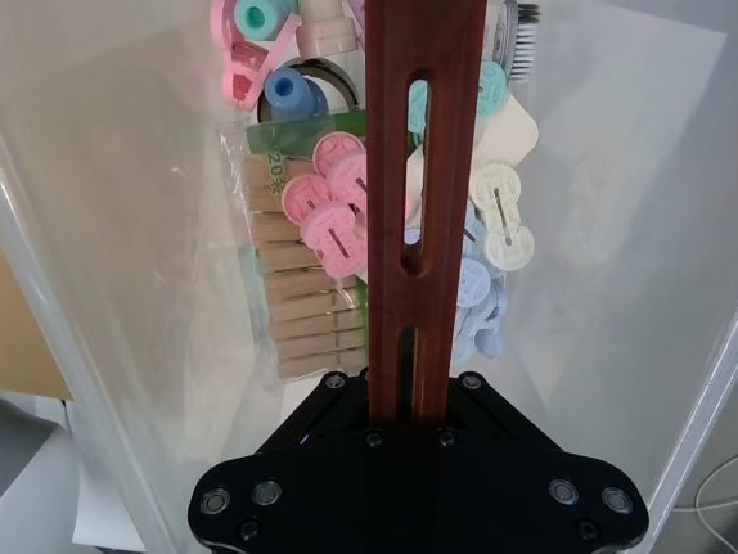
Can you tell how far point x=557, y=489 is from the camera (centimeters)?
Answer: 11.0 centimeters
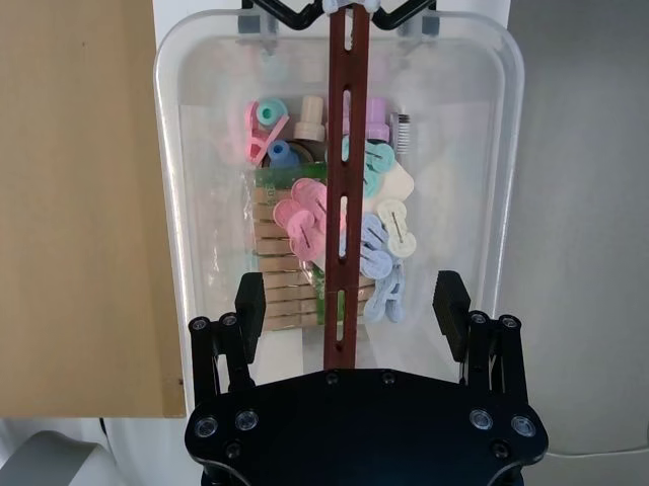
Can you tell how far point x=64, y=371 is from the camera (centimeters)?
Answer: 45.1 centimeters
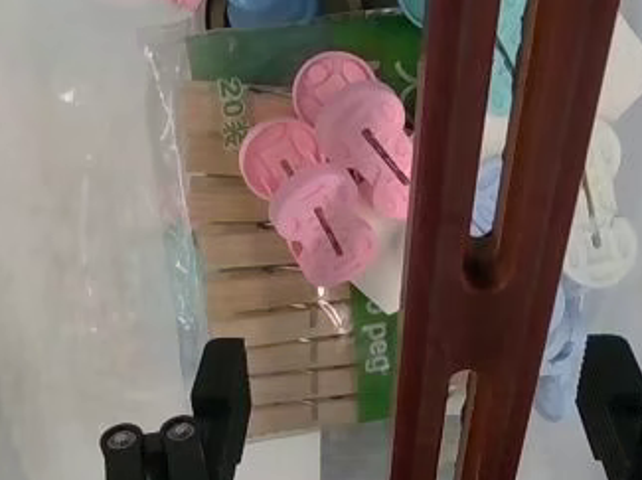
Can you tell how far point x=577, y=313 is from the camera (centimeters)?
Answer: 26.0 centimeters
